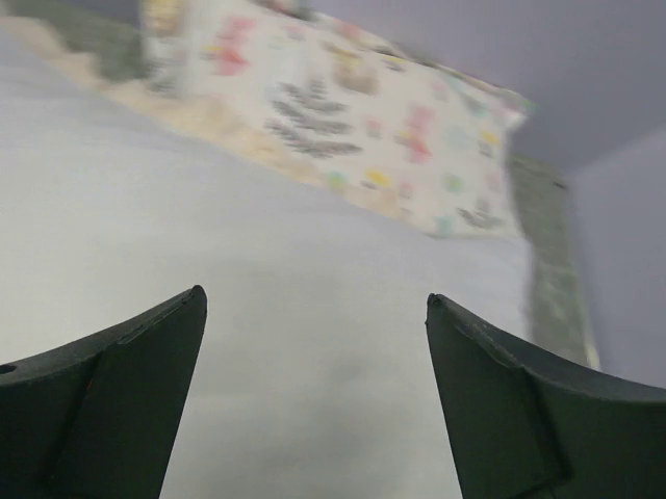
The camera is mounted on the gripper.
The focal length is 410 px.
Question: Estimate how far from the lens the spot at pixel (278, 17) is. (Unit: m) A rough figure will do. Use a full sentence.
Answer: The spot at pixel (278, 17) appears at a camera distance of 0.47 m.

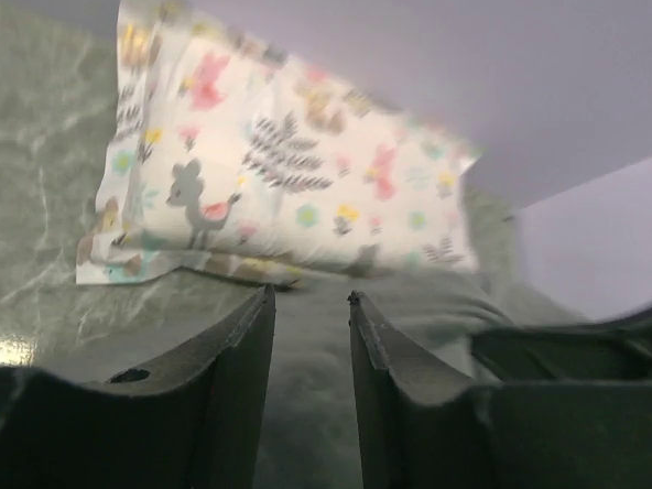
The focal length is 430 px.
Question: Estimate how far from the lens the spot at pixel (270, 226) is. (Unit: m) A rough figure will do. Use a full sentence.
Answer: The spot at pixel (270, 226) appears at a camera distance of 0.46 m.

